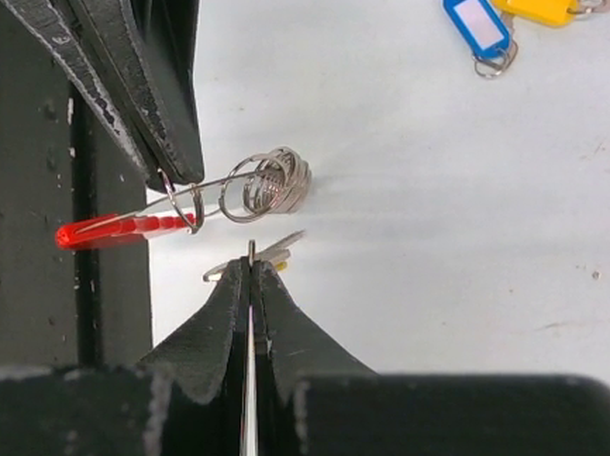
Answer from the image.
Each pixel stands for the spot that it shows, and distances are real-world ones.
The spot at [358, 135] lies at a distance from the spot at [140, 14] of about 0.21 m.
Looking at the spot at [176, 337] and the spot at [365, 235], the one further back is the spot at [365, 235].
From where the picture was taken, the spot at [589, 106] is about 0.32 m away.
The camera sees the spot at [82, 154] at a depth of 0.31 m.
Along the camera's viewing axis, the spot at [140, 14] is 0.12 m out.
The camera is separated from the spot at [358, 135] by 0.32 m.
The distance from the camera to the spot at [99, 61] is 0.12 m.
